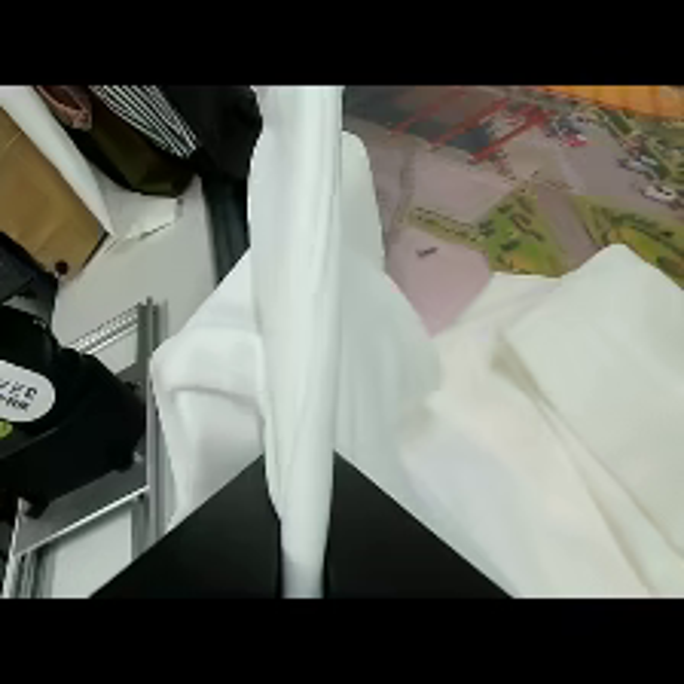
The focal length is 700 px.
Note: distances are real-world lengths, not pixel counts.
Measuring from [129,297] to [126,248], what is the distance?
5.91 inches

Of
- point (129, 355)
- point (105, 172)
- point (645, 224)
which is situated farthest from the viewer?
point (105, 172)

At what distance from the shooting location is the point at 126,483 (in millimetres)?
650

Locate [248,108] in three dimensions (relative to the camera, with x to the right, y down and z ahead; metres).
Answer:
(-0.065, -0.366, 0.945)

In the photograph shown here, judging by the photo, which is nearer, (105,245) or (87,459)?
(87,459)

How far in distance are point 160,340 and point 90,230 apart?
0.386m

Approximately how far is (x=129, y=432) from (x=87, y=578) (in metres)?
0.140

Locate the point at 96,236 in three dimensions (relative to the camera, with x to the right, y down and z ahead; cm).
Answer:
(-32.0, -22.9, 111.8)

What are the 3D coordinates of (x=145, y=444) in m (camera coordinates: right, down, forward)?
(-0.147, 0.063, 0.676)

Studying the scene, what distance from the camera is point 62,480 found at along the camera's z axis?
2.188ft

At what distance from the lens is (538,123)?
2.326ft

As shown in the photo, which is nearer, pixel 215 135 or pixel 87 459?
pixel 87 459

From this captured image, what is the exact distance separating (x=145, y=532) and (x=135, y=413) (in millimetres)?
129

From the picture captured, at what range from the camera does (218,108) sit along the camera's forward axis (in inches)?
36.27

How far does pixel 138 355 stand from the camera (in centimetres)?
78.9

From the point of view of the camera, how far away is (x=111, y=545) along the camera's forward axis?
2.061ft

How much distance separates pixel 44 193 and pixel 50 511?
0.578 metres

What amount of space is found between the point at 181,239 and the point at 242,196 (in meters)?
0.104

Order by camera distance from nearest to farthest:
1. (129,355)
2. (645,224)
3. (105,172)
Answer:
1. (645,224)
2. (129,355)
3. (105,172)

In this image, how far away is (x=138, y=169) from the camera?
113.6cm

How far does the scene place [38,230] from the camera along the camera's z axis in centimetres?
105.9

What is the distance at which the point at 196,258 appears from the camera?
35.85 inches
